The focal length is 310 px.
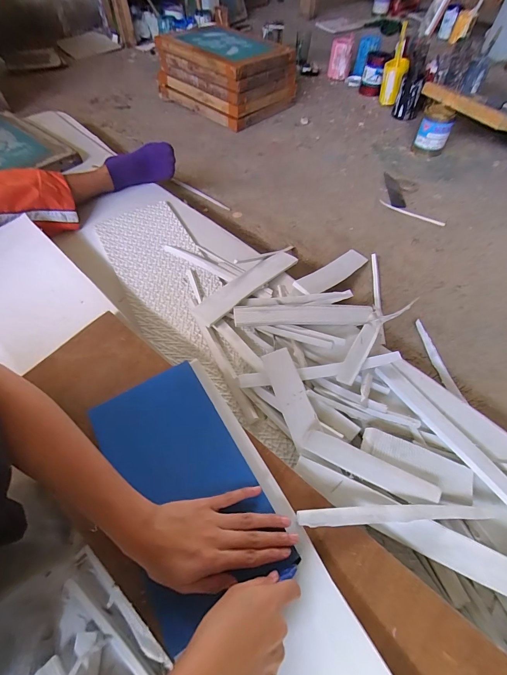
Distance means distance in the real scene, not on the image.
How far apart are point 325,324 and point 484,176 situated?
3.192 ft

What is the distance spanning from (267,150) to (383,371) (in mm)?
998

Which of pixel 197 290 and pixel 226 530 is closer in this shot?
pixel 226 530

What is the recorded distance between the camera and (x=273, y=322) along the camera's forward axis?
1.924 feet

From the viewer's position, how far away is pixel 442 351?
0.68 meters

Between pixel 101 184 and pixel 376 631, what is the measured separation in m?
1.05

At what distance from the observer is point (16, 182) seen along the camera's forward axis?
27.36 inches

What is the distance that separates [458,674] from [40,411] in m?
0.47

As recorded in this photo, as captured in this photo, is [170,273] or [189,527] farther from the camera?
[170,273]

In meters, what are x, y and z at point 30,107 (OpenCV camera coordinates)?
(-1.097, -1.133, 1.519)

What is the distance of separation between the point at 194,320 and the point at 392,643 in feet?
1.71

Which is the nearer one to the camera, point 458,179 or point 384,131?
point 458,179

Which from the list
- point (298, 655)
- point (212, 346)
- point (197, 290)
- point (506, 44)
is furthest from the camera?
point (506, 44)

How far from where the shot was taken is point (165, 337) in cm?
59.4

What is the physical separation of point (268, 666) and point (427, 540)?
0.789ft

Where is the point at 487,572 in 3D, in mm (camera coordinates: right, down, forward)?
(272, 274, 360)

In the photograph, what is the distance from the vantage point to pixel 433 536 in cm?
37.9

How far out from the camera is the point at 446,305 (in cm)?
74.6

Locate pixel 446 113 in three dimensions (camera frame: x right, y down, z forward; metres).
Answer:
(0.666, -0.778, 1.069)

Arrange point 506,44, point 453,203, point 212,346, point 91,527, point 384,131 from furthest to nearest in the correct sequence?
point 506,44
point 384,131
point 453,203
point 212,346
point 91,527

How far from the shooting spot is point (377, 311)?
0.62 m

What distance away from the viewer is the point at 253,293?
63.6 centimetres

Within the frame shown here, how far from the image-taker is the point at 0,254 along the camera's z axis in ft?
2.16
